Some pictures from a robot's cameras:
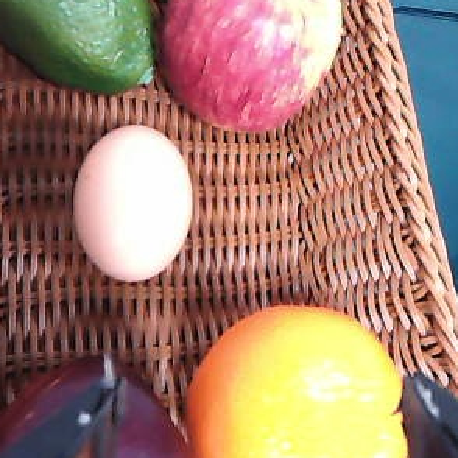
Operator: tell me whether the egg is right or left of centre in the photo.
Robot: left
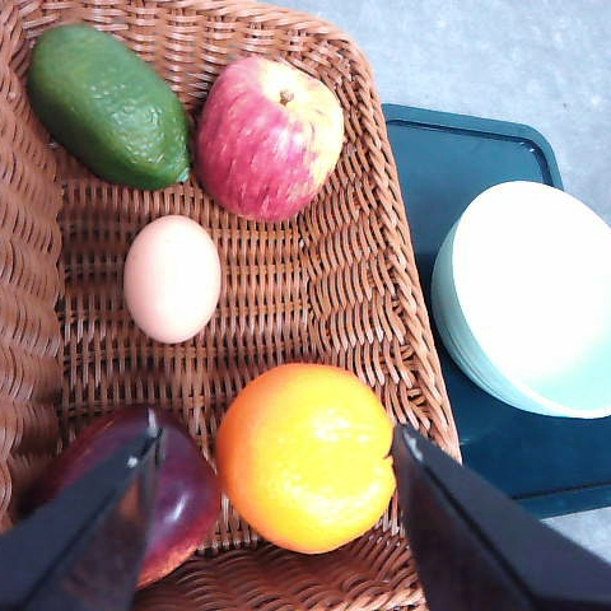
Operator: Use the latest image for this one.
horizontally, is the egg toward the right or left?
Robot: left
